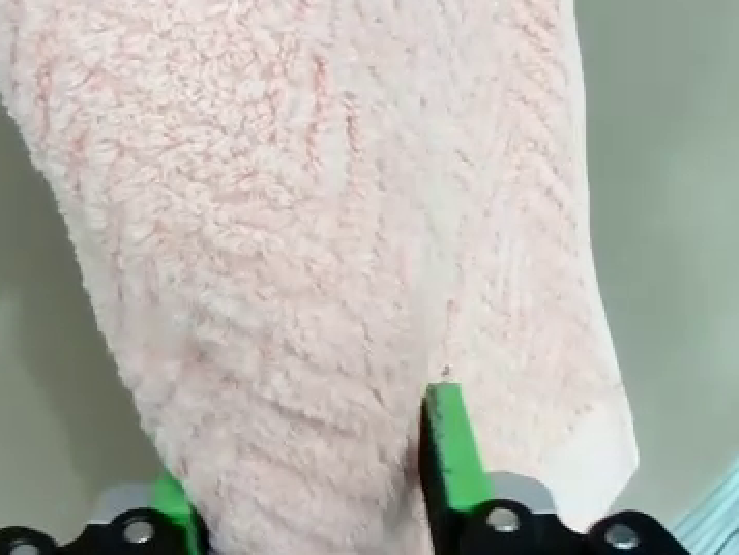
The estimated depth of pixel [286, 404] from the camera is 128 millimeters.
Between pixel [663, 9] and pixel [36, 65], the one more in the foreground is pixel [36, 65].
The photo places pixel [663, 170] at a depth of 357 millimeters.
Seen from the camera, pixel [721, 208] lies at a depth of 401 millimeters.
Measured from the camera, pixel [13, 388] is 196 millimeters away.
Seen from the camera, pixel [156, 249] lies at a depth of 119 millimeters.
